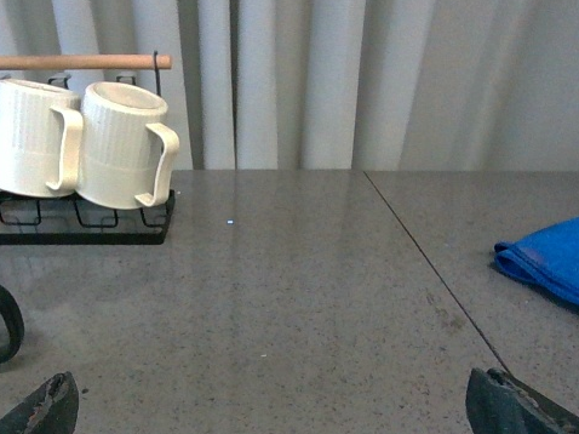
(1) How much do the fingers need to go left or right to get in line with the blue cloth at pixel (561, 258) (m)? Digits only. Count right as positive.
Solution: 0.294
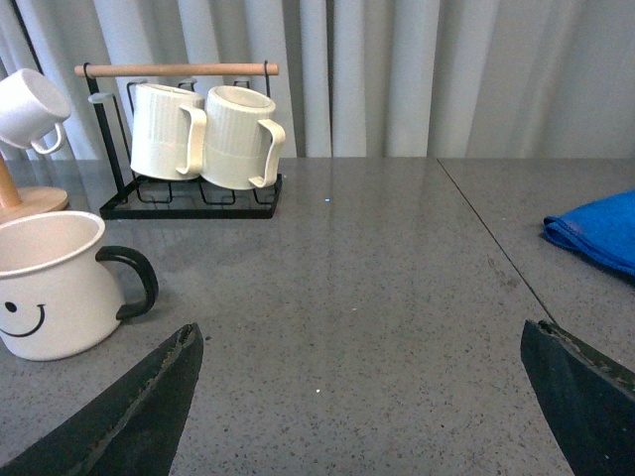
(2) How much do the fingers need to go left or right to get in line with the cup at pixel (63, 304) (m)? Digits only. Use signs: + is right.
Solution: -0.189
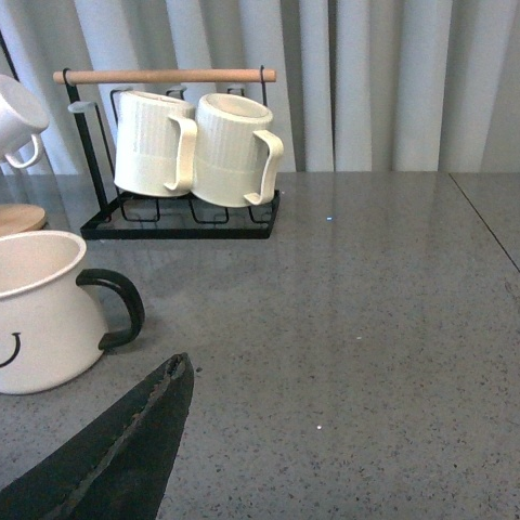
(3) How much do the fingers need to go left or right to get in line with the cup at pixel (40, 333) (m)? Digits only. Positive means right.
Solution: -0.189
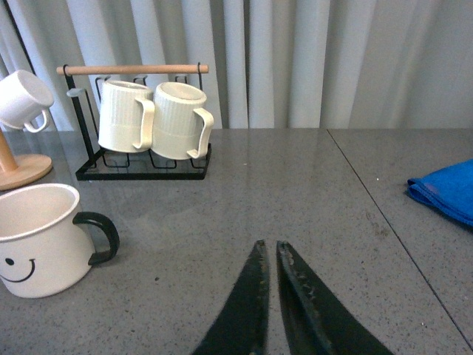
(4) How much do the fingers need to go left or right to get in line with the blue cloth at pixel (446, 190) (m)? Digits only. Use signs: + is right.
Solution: 0.294
